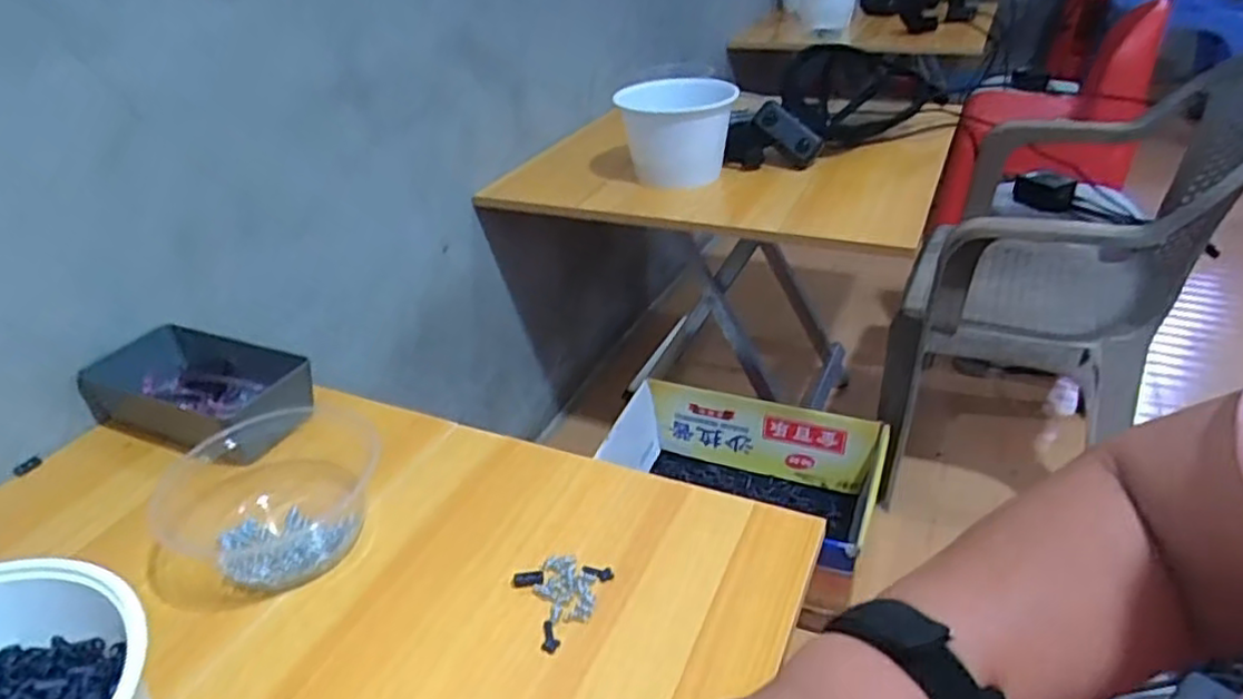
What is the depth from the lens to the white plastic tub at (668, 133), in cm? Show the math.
Edge pixels: (612, 96), (739, 96)
Physical size parallel to the image plane ≈ 17.8 cm
Size in pixels = 739 - 612 = 127 px
Focal length ≈ 740 px
Depth = focal length × physical size / size in pixels = 740 × 17.8 / 127 = 103.7 cm
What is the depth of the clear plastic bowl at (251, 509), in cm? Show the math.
Edge pixels: (151, 500), (366, 500)
Physical size parallel to the image plane ≈ 15.2 cm
Size in pixels = 366 - 151 = 215 px
Depth = focal length × physical size / size in pixels = 740 × 15.2 / 215 = 52.3 cm
